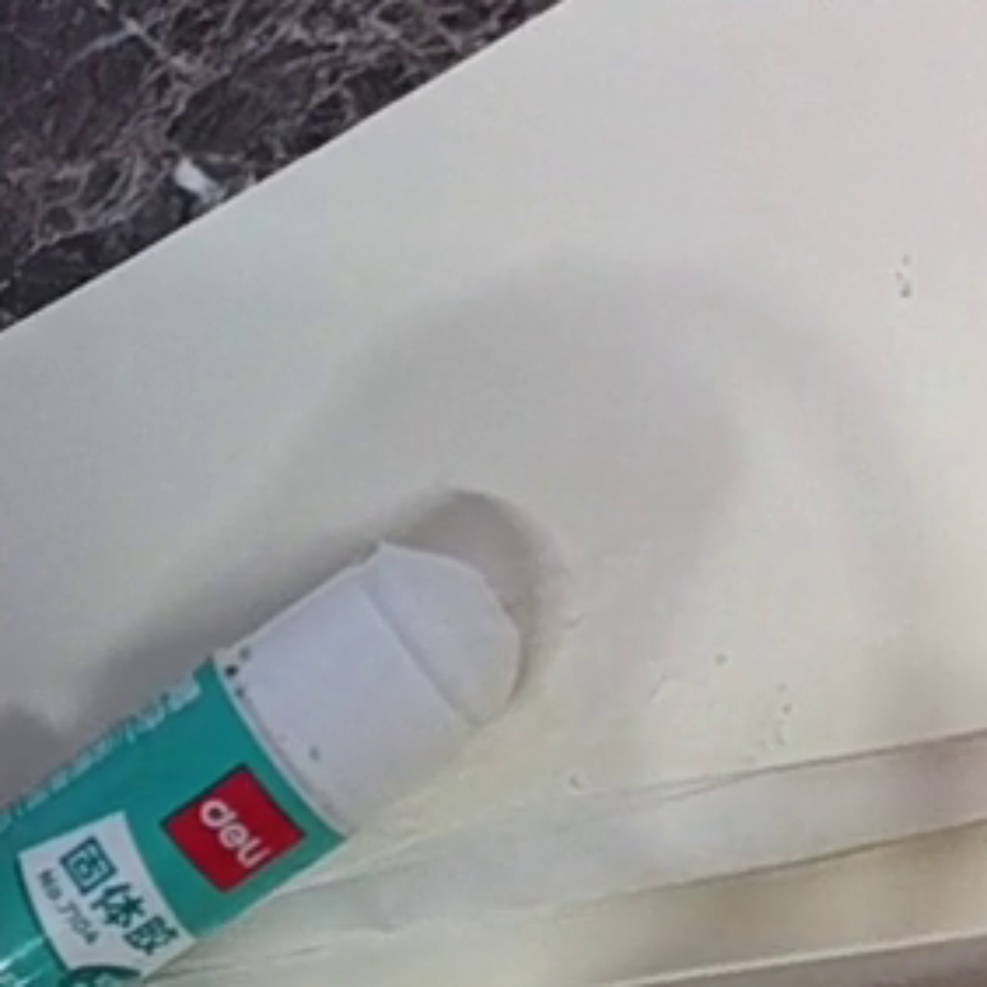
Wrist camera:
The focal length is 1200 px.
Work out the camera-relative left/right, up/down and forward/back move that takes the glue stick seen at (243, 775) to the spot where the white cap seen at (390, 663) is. Right by 1.4 centimeters, then up by 1.0 centimeters, then forward by 0.4 centimeters.
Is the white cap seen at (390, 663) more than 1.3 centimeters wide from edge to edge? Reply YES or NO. YES.
